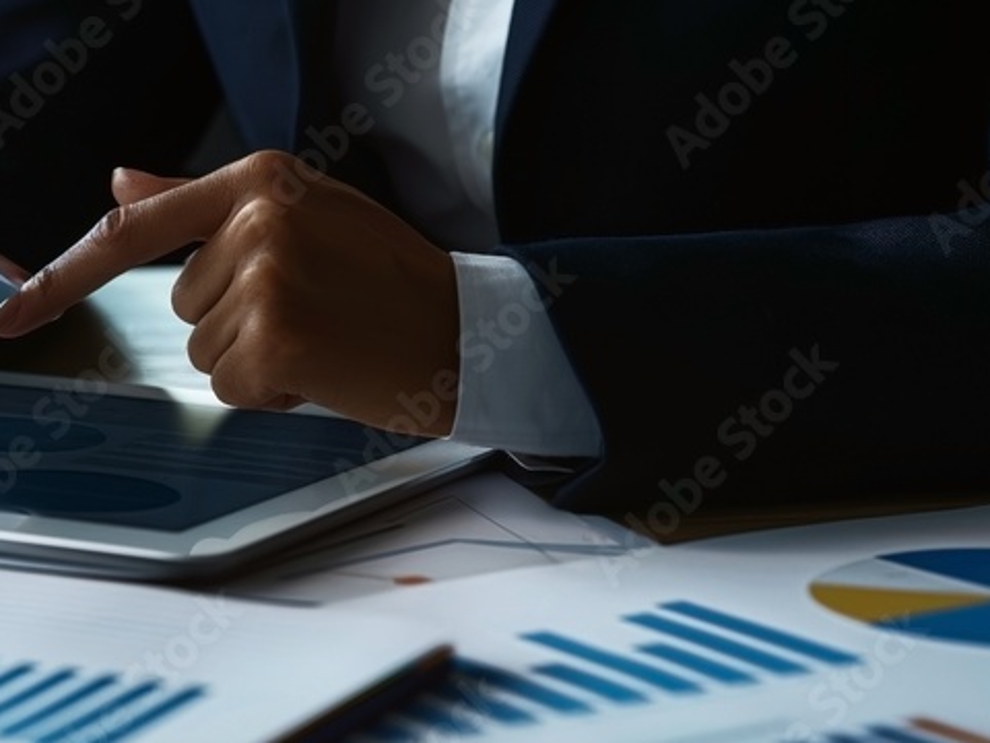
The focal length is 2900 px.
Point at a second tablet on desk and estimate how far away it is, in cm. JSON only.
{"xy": [15, 469], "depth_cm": 85.7}
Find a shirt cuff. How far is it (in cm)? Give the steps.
Position in the image: (516, 368)
Endpoints: (471, 254), (549, 457)
Size in pixels = sqrt((549 - 471)^2 + (457 - 254)^2) = 217 px
Physical size: about 6.4 cm
Distance from the camera = focal length * physical size / size in pixels = 2900 * 6.4 / 217 = 85.5 cm
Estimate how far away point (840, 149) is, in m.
1.133
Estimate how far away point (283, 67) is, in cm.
122.0
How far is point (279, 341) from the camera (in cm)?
85.8
